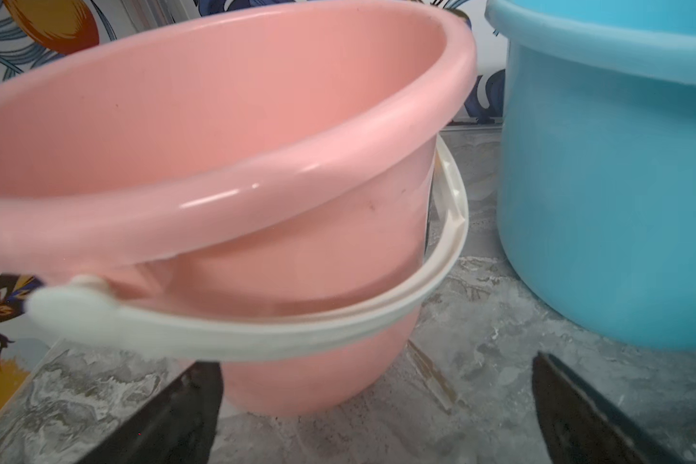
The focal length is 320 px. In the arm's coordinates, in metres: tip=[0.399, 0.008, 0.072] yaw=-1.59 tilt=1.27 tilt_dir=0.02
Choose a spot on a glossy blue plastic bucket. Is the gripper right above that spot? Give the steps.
Glossy blue plastic bucket: pixel (672, 194)
Going straight down, the gripper lands at: (402, 443)
Offset right in the picture ≈ 0.118 m
Offset up in the picture ≈ 0.060 m
Picture right, in the arm's axes = (cos(yaw), sin(yaw)) = (cos(-1.59), sin(-1.59)) = (-0.019, -1.000)
Picture up, in the arm's axes = (-sin(yaw), cos(yaw)) = (1.000, -0.019)
Move = offset right × picture right + offset up × picture up = 0.118 × (-0.019, -1.000) + 0.060 × (1.000, -0.019) = (0.058, -0.119) m
New position = tip + move = (0.399, 0.008) + (0.058, -0.119) = (0.457, -0.111) m
Length of the move = √(0.058² + (-0.119)²) = 0.132 m
Lined up (within 0.02 m)? 0.132 ≥ 0.02, so no
